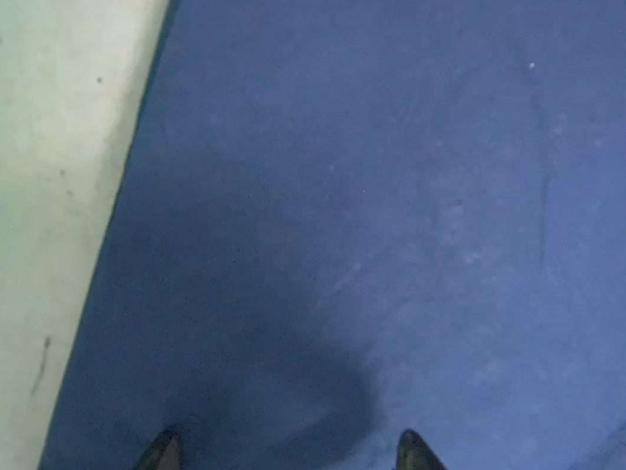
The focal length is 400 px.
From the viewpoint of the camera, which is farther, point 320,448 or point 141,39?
point 320,448

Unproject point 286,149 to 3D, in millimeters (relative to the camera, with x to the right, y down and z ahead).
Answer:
(-6, -18, 89)

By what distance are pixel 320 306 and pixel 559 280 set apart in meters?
0.068

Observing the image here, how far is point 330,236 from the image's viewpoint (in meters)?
0.095

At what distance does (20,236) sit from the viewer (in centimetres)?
8.0

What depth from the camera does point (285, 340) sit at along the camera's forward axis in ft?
0.318

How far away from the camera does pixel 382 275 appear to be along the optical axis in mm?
100

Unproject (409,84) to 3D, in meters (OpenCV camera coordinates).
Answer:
(0.022, -0.033, 0.094)

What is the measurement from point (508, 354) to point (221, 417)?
3.08 inches

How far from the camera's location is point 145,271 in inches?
3.42

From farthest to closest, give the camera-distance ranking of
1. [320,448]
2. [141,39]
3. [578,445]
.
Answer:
[578,445], [320,448], [141,39]

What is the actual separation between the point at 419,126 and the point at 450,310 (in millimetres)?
45

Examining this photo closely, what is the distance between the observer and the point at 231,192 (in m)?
0.088

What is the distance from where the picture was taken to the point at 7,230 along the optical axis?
80 mm

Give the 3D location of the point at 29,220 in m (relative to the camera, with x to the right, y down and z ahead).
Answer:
(-0.059, -0.003, 0.080)

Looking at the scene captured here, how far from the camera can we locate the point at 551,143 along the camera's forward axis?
0.106m

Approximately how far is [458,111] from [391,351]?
5.8cm

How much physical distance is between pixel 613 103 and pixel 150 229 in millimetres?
121

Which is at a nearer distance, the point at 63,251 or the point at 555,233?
the point at 63,251

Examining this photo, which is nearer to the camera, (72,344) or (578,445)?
(72,344)

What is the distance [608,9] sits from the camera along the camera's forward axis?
0.342 feet

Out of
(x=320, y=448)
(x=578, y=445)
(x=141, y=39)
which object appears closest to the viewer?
(x=141, y=39)
